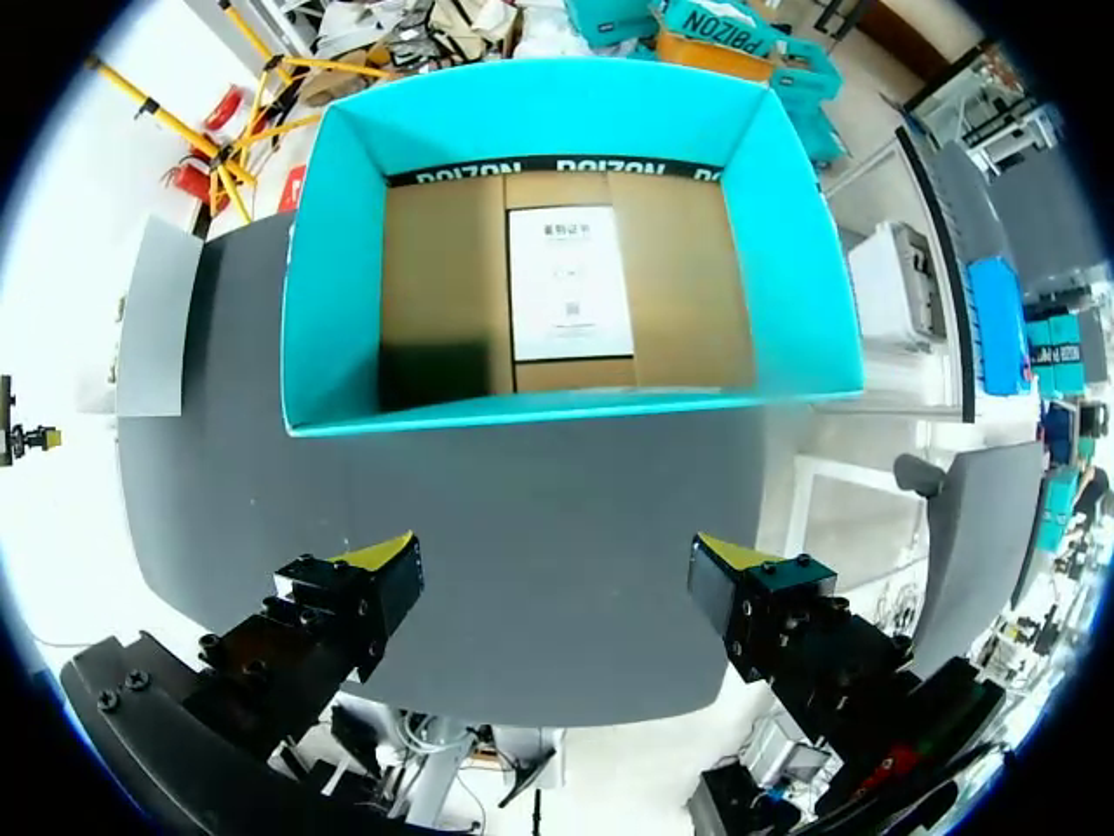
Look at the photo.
How wide does the hand have to open to take the white label located at (x=564, y=277)?
Options: 236 millimeters | 25 millimeters | 112 millimeters | 53 millimeters
=> 112 millimeters
Hey, which is nearer the camera, the teal box located at (x=524, y=415) or the white label located at (x=564, y=277)?
Options: the white label | the teal box
=> the teal box
Please compute the straight-line distance between the teal box located at (x=524, y=415) and the white label located at (x=564, y=277).
Options: 769 millimeters | 317 millimeters | 204 millimeters | 494 millimeters
=> 204 millimeters
